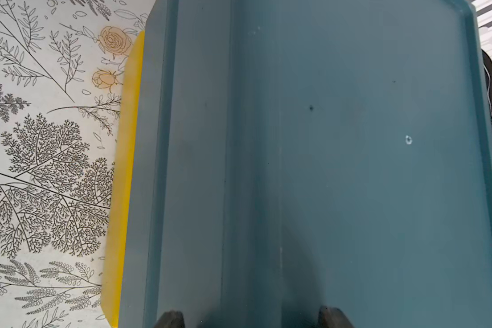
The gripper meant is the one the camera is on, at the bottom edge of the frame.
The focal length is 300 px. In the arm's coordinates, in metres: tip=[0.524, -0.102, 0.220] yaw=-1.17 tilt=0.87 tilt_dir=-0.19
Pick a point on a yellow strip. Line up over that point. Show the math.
Yellow strip: at (117, 229)
Where the gripper would land: (245, 321)
Gap right in the picture ~ -0.011 m
Gap up in the picture ~ 0.024 m
Picture right, in the arm's axes = (cos(yaw), sin(yaw)) = (cos(-1.17), sin(-1.17)) = (0.390, -0.921)
Picture up, in the arm's axes = (-sin(yaw), cos(yaw)) = (0.921, 0.390)
Move = gap right * picture right + gap up * picture up = -0.011 * (0.390, -0.921) + 0.024 * (0.921, 0.390) = (0.018, 0.019) m
Target = tip + move = (0.524, -0.102) + (0.018, 0.019) = (0.542, -0.083) m
Distance to move = sqrt(0.018**2 + 0.019**2) = 0.026 m
Already lined up (within 0.02 m)? 0.026 >= 0.02, so no
